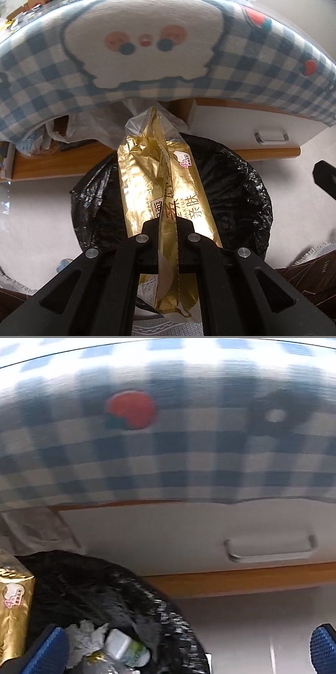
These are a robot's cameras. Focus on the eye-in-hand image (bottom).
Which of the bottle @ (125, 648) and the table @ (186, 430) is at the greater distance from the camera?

The bottle.

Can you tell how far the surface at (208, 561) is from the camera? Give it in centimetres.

34.0 centimetres.

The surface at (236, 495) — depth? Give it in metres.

0.183 metres.

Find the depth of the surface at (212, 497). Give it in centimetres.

18.7 centimetres.

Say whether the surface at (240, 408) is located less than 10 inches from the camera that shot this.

Yep.

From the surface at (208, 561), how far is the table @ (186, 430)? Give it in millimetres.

227 millimetres.

